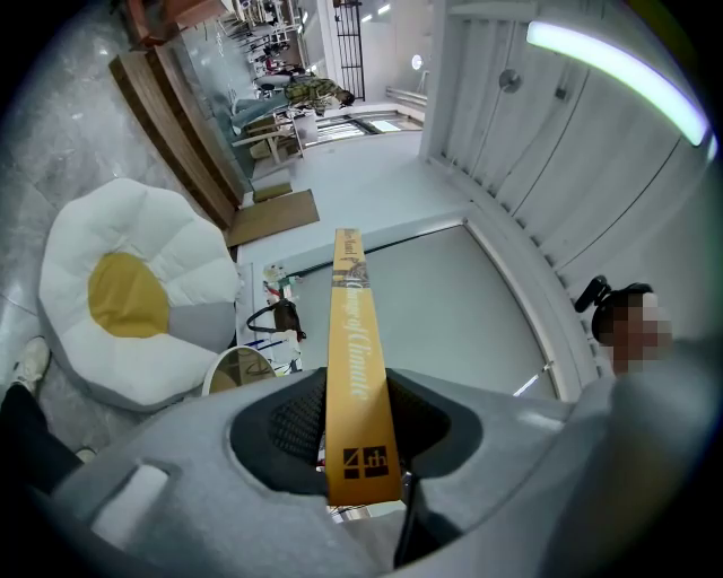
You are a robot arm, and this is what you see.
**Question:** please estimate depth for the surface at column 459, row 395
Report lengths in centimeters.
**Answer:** 6.3

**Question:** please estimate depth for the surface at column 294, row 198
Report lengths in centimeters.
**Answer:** 181.9

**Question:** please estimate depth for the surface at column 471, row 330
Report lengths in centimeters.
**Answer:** 125.0

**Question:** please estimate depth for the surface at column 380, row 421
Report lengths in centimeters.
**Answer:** 8.3

